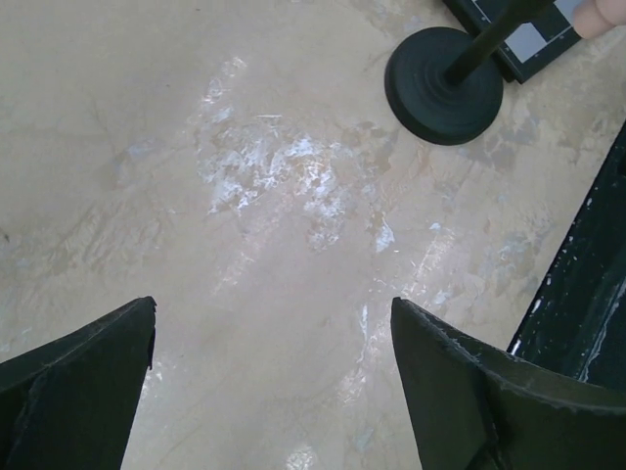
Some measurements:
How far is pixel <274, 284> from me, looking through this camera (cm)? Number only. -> 33.2
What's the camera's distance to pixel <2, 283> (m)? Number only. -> 0.293
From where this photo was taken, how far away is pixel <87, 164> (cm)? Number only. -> 31.9
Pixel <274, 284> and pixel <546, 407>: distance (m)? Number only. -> 0.278
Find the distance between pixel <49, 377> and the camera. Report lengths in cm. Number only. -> 8.1
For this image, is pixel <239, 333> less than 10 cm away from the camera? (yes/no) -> No.
